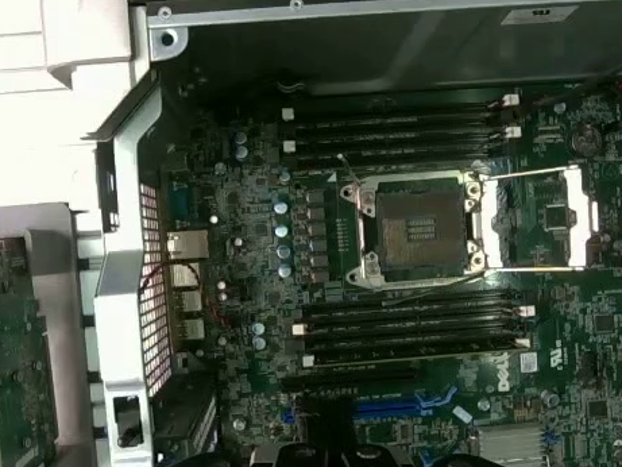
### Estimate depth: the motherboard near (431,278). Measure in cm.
about 35.5 centimeters

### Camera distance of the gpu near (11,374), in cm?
about 29.7 centimeters

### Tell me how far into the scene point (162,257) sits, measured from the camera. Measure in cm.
about 30.6 centimeters

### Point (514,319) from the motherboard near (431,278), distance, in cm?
about 6.2 centimeters

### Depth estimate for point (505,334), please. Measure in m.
about 0.354 meters

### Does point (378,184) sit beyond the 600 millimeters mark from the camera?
no

